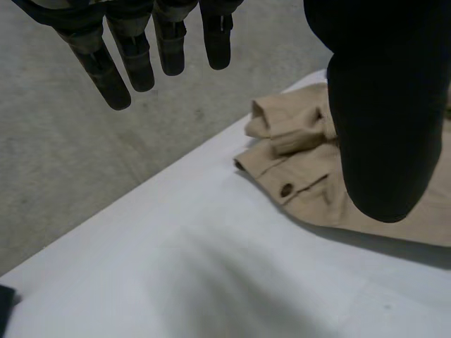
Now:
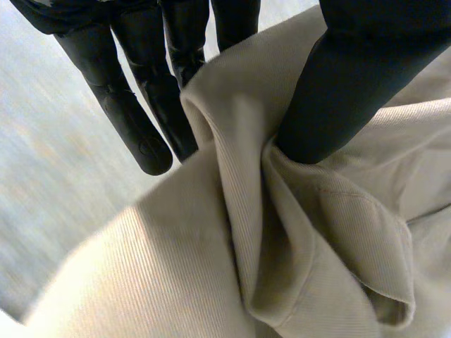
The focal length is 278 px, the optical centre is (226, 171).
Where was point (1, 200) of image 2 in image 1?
out of view
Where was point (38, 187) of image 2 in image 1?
out of view
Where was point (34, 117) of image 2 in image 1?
out of view
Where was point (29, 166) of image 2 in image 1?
out of view
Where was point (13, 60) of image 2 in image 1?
out of view
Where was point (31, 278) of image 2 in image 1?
out of view
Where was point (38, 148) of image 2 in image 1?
out of view
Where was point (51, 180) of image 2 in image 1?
out of view
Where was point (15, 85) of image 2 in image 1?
out of view
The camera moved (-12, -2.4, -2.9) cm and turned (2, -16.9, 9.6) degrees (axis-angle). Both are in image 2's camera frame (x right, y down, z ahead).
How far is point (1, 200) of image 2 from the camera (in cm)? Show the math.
Match in image 1: out of view, so can't triangulate
Estimated depth ~ 53.6 cm
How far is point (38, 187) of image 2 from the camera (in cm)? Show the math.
Match in image 1: out of view, so can't triangulate
Estimated depth ~ 55.2 cm
